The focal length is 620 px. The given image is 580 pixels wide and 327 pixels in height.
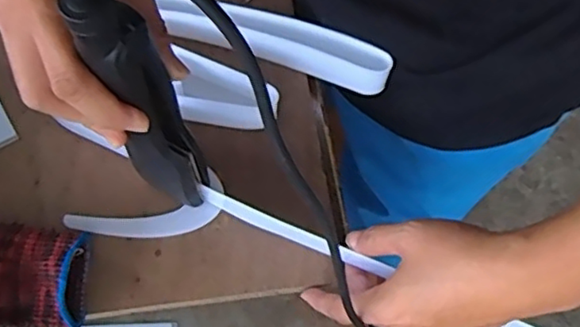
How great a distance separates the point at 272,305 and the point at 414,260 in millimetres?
142

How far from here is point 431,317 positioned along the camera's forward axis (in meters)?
0.402

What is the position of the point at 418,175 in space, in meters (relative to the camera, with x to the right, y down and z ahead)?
(0.120, 0.012, 0.589)

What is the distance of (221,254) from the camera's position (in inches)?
19.28

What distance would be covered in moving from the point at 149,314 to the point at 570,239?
309mm

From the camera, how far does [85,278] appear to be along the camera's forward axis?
472 millimetres

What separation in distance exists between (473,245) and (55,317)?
30.3 cm

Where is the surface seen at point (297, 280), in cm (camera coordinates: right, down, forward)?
(0.5, 9.2, 48.9)

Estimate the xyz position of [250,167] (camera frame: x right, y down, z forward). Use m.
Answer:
(-0.033, 0.004, 0.518)

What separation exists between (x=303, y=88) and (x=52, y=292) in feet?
0.895

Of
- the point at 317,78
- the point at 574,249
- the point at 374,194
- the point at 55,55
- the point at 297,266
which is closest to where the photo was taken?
the point at 55,55

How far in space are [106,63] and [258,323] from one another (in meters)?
0.277

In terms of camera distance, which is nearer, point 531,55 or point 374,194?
point 531,55

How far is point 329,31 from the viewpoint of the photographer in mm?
522

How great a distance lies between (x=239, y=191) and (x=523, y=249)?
23.0cm

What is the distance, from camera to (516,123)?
0.514 metres

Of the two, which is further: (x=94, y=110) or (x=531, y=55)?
(x=531, y=55)

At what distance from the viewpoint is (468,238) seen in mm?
388

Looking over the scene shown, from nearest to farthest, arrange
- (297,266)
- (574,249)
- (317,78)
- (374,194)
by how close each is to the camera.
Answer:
(574,249)
(297,266)
(317,78)
(374,194)

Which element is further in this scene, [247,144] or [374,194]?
[374,194]

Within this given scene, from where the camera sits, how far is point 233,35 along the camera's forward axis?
0.245m

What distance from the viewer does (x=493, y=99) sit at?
1.577ft

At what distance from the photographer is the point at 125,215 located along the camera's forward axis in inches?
19.61
